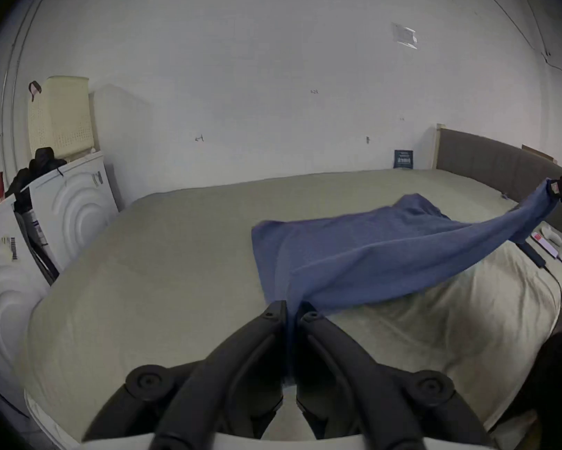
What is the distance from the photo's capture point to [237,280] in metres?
0.38

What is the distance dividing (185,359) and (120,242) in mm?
535

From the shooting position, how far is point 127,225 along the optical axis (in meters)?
0.66

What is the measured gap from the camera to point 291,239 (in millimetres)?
468

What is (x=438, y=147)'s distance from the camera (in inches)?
40.36

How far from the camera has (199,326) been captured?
0.934 ft

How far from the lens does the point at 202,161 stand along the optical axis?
1011mm

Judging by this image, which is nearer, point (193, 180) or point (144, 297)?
point (144, 297)

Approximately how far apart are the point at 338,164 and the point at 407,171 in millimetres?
448

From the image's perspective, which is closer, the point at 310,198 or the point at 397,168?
the point at 310,198

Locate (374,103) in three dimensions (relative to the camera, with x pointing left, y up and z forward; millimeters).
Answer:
(-555, 734, 949)

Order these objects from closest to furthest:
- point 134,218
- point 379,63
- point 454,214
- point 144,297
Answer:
point 144,297
point 454,214
point 134,218
point 379,63

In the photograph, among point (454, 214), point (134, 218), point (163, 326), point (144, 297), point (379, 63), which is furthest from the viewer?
point (379, 63)

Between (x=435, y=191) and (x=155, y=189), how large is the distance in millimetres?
1512

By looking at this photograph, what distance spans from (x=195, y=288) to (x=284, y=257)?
0.19 m

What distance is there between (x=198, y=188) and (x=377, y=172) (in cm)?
102.7

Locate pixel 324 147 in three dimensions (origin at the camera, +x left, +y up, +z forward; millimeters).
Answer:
(-246, 448, 1058)

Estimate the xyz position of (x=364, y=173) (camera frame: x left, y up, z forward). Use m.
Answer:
(-0.469, 0.290, 1.015)

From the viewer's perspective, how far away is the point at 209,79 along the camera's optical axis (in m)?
0.80

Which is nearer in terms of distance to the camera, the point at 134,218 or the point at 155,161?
the point at 134,218

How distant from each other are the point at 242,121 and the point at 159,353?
1031 millimetres

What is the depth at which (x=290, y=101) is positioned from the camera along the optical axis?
0.92m

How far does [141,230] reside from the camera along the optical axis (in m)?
0.60
